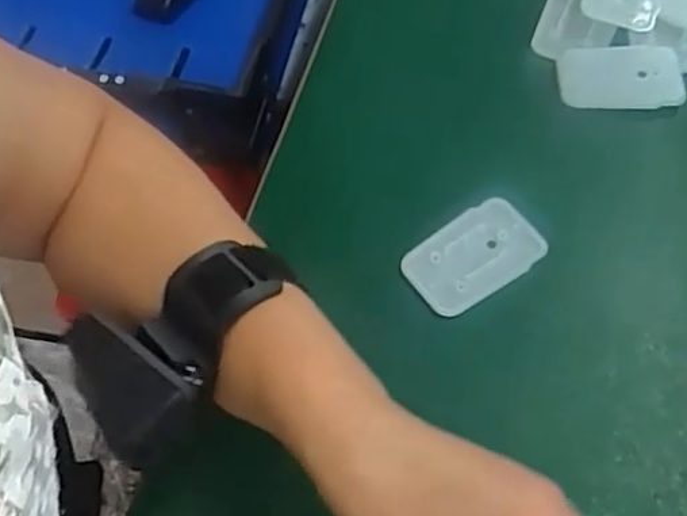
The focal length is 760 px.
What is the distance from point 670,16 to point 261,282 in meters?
0.30

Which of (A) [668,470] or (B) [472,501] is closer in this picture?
(B) [472,501]

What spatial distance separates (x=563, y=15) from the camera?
0.45 m

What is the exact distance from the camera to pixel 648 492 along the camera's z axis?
321 millimetres

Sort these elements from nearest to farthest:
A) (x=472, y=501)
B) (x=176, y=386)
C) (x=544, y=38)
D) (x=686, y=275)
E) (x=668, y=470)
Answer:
(x=472, y=501) → (x=176, y=386) → (x=668, y=470) → (x=686, y=275) → (x=544, y=38)

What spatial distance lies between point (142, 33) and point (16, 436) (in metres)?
0.58

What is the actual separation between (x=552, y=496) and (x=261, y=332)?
0.12 m

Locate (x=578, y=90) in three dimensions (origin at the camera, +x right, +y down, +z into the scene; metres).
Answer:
(0.133, -0.095, 0.428)

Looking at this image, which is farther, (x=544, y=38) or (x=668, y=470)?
(x=544, y=38)

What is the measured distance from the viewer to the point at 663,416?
33.4 centimetres

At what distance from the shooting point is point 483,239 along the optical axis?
388 mm

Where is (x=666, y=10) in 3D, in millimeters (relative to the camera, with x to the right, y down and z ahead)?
(185, -141, 433)

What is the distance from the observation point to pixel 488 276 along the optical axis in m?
0.38

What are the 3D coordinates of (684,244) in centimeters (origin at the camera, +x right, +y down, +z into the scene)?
(17.3, -0.7, 37.4)

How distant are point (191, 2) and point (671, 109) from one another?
0.47 metres

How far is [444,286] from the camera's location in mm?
377

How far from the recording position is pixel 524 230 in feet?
1.27

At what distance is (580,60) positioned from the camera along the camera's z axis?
43.3cm

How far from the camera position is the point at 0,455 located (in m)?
0.20

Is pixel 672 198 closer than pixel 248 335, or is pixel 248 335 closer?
pixel 248 335

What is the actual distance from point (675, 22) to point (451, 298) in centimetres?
21.5

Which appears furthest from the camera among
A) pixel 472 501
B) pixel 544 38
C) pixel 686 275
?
pixel 544 38
